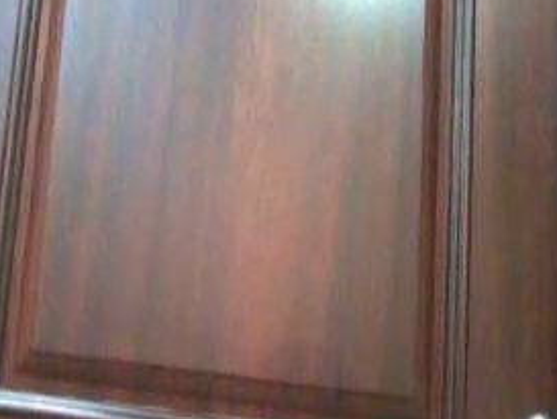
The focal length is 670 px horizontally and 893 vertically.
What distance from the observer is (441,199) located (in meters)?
0.659

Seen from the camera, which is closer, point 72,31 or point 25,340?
point 25,340

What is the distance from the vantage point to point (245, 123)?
65.0 cm

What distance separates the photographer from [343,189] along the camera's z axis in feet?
2.130

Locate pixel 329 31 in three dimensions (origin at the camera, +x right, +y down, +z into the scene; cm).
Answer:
(4.7, -12.9, 68.4)

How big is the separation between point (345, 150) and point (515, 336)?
0.203 meters

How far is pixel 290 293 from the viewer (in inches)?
24.40

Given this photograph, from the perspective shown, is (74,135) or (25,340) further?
(74,135)

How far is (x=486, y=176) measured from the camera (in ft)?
2.196

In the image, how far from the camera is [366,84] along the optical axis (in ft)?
2.218

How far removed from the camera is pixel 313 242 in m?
0.633

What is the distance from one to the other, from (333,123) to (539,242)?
0.690ft

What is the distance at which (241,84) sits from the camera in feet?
2.161

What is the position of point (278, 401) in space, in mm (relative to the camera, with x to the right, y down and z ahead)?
(-1, 131, 596)

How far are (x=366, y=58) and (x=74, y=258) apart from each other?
0.319 m

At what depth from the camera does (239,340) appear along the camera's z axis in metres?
0.603

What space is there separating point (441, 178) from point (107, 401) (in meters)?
0.353

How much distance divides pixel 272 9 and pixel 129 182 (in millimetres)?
194

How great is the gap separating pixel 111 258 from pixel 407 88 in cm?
31.2

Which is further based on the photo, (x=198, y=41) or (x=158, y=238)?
(x=198, y=41)

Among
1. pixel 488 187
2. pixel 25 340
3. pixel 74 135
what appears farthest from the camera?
pixel 488 187

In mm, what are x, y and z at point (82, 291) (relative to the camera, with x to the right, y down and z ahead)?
(-181, 56, 592)

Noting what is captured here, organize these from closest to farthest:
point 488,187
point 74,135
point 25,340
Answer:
point 25,340 → point 74,135 → point 488,187
